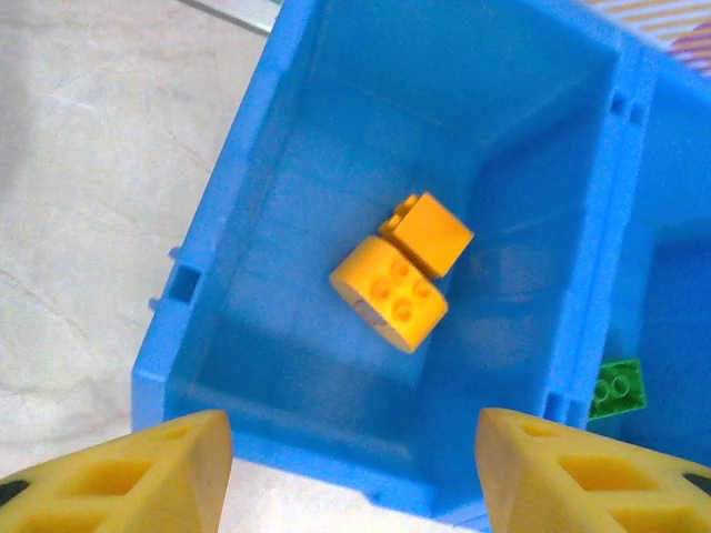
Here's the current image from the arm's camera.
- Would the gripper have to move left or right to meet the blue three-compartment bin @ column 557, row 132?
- Right.
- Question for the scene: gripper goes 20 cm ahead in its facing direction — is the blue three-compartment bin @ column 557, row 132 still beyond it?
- No.
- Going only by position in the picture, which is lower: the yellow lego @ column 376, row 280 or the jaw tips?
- The jaw tips.
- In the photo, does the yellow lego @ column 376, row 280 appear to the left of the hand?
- No.
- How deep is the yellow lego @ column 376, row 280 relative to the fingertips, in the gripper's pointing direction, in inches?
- 5 in.
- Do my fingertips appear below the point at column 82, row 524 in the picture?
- No.
